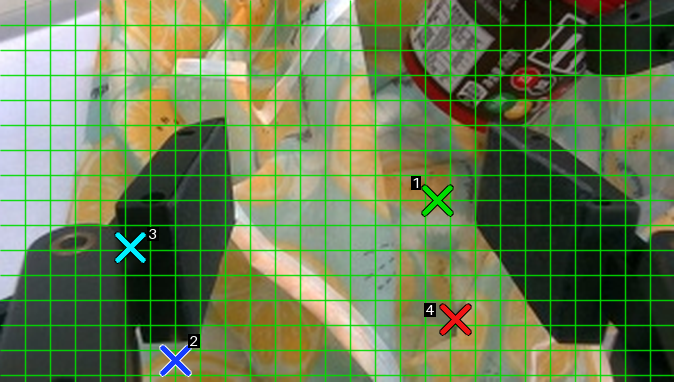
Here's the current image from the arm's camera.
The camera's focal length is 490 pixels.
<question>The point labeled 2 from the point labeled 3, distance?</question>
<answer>3.0 inches.</answer>
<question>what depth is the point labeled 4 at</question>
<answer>7.3 inches.</answer>
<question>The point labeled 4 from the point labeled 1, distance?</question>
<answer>2.0 inches.</answer>
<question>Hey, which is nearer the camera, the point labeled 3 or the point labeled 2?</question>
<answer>The point labeled 3.</answer>
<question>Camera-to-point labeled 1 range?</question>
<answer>8.3 inches.</answer>
